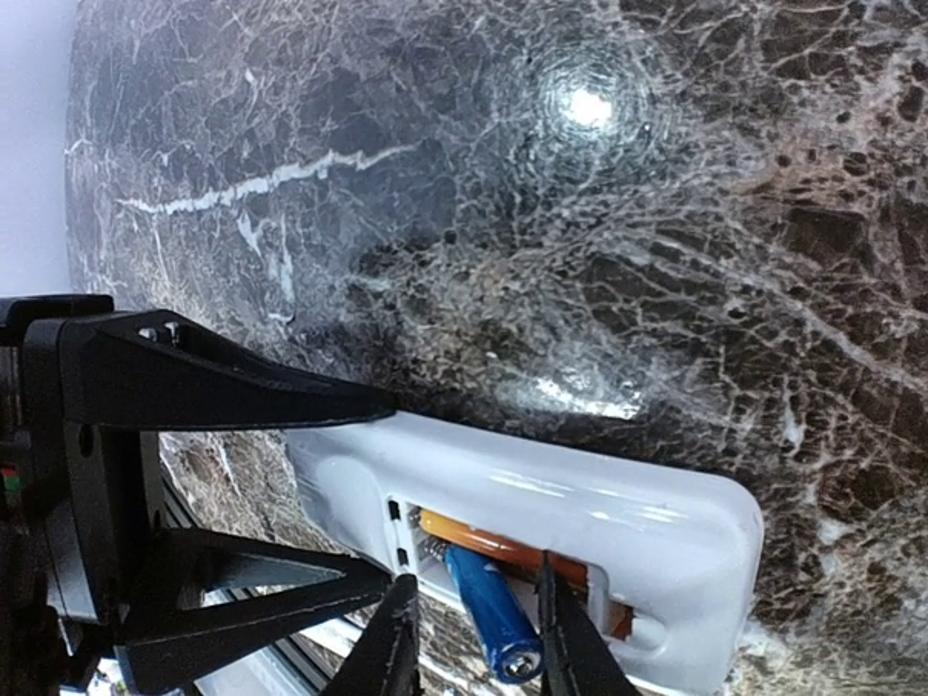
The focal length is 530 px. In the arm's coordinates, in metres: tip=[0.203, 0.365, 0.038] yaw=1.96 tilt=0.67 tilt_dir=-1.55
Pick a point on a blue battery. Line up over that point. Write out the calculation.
Blue battery: pixel (495, 616)
Spot straight below the gripper: (482, 592)
Offset right in the picture ≈ 0.005 m
Offset up in the picture ≈ -0.001 m
Picture right, in the arm's axes = (cos(yaw), sin(yaw)) = (cos(1.96), sin(1.96)) = (-0.379, 0.925)
Picture up, in the arm's axes = (-sin(yaw), cos(yaw)) = (-0.925, -0.379)
Move = offset right * picture right + offset up * picture up = 0.005 * (-0.379, 0.925) + (-0.001) * (-0.925, -0.379) = (-0.001, 0.005) m
Goal = tip + move = (0.203, 0.365) + (-0.001, 0.005) = (0.202, 0.370) m
Distance to move = sqrt((-0.001)^2 + 0.005^2) = 0.005 m
Lined up before the move (within 0.02 m)? 0.005 < 0.02, so yes
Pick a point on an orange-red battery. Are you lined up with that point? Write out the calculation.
Orange-red battery: pixel (507, 547)
Spot straight below the gripper: (482, 592)
Offset right in the picture ≈ 0.000 m
Offset up in the picture ≈ 0.007 m
Picture right, in the arm's axes = (cos(yaw), sin(yaw)) = (cos(1.96), sin(1.96)) = (-0.379, 0.925)
Picture up, in the arm's axes = (-sin(yaw), cos(yaw)) = (-0.925, -0.379)
Move = offset right * picture right + offset up * picture up = 0.000 * (-0.379, 0.925) + 0.007 * (-0.925, -0.379) = (-0.006, -0.003) m
Goal = tip + move = (0.203, 0.365) + (-0.006, -0.003) = (0.197, 0.362) m
Distance to move = sqrt((-0.006)^2 + (-0.003)^2) = 0.007 m
Lined up (within 0.02 m)? 0.007 < 0.02, so yes
